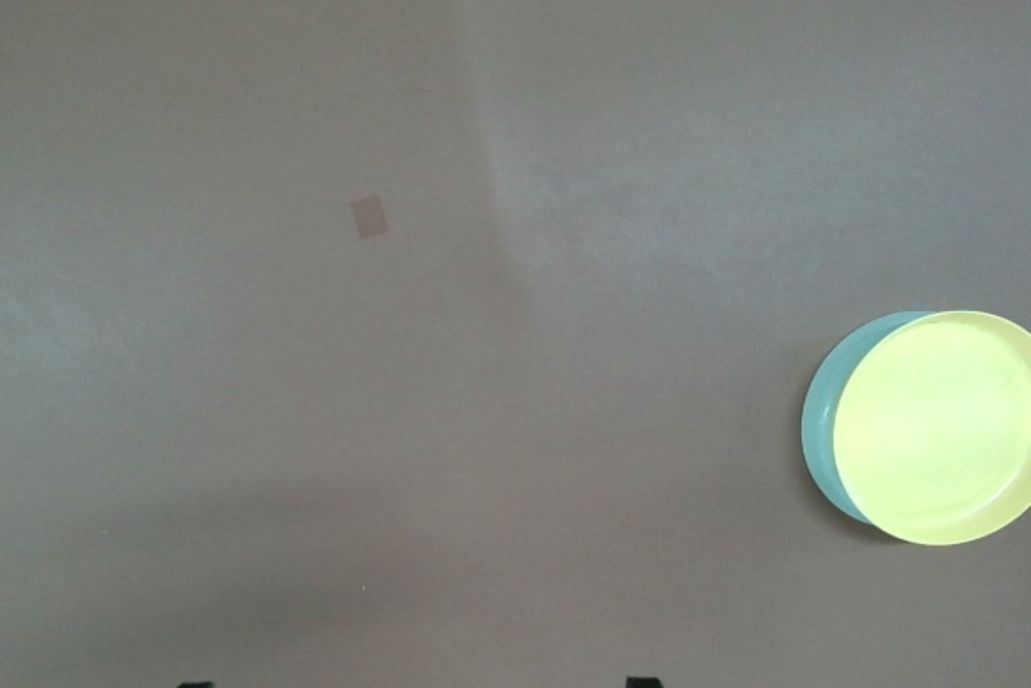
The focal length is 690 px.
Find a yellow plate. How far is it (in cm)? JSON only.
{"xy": [934, 408], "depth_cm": 53.7}
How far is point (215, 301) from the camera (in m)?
0.550
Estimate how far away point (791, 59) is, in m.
0.525
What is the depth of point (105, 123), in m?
0.530
